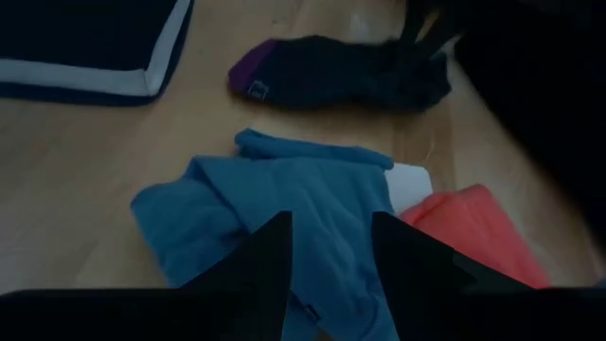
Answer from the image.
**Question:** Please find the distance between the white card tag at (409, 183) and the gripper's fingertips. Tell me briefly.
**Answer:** Straight-line range from the fingertips to the white card tag at (409, 183): 8.9 cm.

